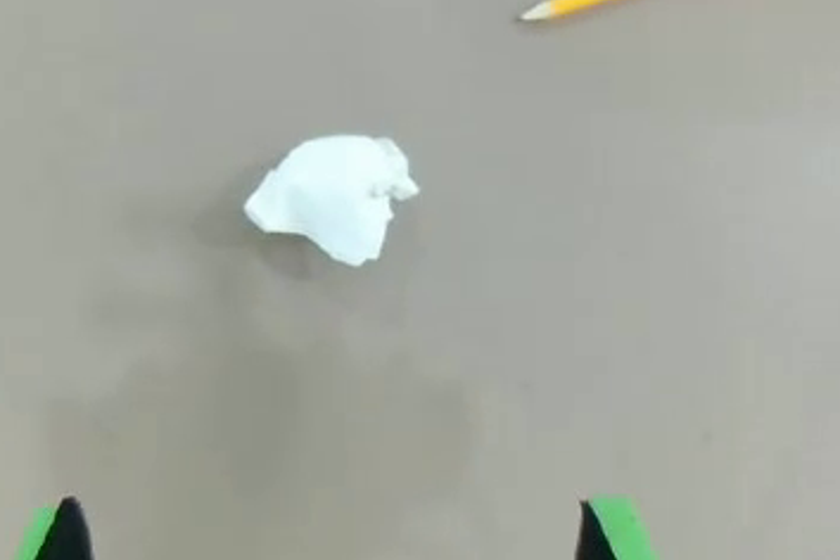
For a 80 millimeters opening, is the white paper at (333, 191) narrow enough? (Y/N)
Y
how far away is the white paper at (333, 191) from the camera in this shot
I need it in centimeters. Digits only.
31
